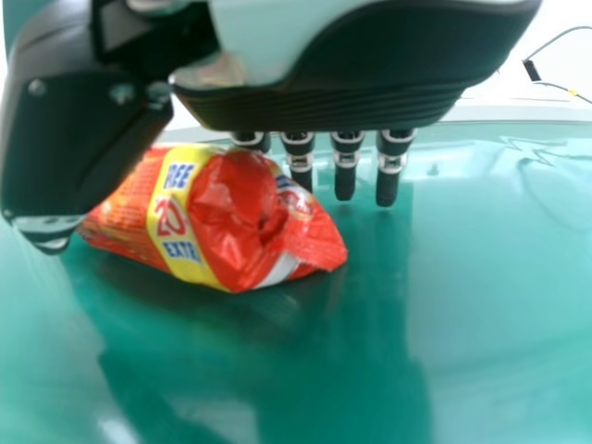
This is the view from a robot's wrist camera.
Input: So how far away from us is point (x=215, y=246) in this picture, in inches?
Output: 3.8
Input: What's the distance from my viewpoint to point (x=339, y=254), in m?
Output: 0.137
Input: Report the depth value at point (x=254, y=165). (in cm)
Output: 10.2
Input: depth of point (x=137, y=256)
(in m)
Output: 0.126
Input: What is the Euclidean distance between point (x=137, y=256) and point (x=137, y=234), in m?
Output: 0.021
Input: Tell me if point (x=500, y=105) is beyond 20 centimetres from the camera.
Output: yes
